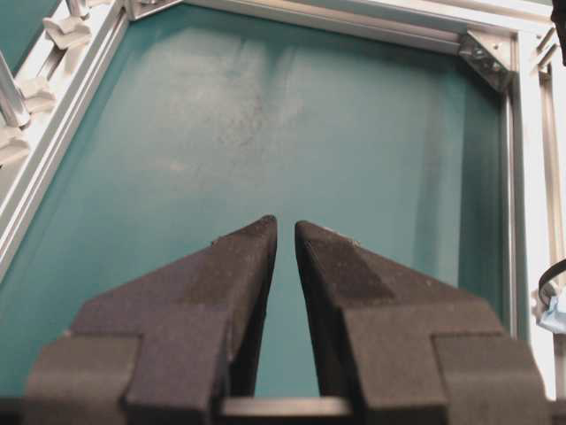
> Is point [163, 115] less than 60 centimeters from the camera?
yes
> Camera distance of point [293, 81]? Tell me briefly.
Approximately 34.0 centimeters.
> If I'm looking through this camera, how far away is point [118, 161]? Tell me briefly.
About 30.2 centimeters.
